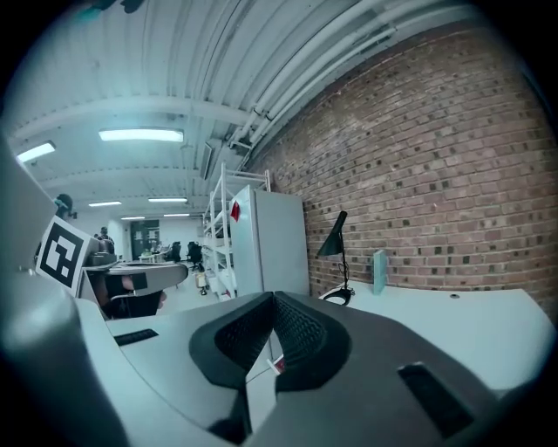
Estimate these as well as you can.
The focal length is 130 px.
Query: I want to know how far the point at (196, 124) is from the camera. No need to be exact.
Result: 5 feet.
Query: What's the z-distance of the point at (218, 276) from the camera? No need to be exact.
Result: 6 feet.
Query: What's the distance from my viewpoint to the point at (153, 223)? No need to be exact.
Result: 12 feet.
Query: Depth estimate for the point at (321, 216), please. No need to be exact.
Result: 4 feet.
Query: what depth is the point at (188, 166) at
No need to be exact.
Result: 8 feet.
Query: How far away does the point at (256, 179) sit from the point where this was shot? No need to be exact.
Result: 5 feet.
